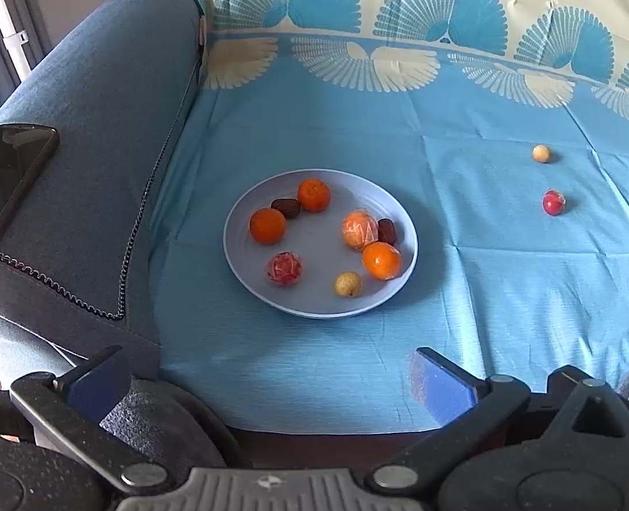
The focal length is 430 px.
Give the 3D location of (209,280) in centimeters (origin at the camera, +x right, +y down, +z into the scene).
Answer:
(-10.4, 2.5, 41.6)

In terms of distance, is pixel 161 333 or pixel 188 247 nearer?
pixel 161 333

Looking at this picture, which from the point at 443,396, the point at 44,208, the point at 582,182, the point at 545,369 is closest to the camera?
the point at 443,396

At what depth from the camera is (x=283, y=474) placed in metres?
0.061

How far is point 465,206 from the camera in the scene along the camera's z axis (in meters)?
0.509

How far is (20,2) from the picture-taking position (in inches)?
27.62

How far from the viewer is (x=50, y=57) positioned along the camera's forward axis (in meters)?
0.421

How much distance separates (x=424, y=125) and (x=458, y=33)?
280mm

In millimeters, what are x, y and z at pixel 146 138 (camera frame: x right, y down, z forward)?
(-192, -135, 453)

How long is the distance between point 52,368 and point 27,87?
0.309m

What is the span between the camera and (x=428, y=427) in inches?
13.62

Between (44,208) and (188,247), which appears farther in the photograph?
(188,247)

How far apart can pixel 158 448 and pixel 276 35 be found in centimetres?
69.7

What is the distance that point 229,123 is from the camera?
0.595 m

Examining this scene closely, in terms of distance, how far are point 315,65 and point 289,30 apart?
0.088 meters

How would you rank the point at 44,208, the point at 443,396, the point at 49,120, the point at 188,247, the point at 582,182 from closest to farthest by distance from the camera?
the point at 443,396 < the point at 44,208 < the point at 49,120 < the point at 188,247 < the point at 582,182

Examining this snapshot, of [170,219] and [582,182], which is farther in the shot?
[582,182]

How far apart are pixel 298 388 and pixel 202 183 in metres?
0.288

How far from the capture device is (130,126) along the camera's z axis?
42.0 centimetres

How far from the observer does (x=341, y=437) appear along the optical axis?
0.345 metres

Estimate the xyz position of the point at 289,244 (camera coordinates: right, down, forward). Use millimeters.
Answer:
(-26, -12, 452)

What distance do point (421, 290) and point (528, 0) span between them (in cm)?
66.3

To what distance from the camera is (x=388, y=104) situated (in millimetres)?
639
